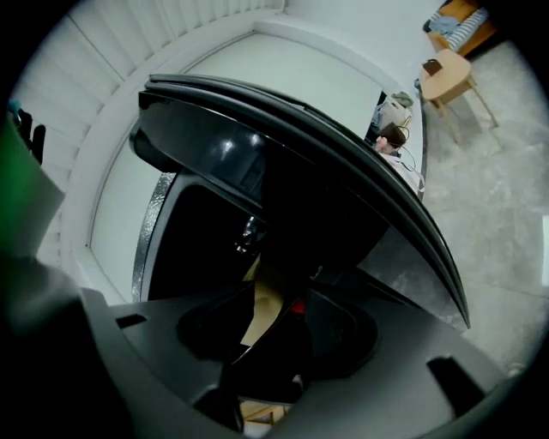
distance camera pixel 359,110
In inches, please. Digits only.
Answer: 34.1
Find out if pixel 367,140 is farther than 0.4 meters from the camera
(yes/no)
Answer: yes
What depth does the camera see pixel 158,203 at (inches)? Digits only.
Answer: 28.9
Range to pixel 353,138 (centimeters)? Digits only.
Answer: 28.9
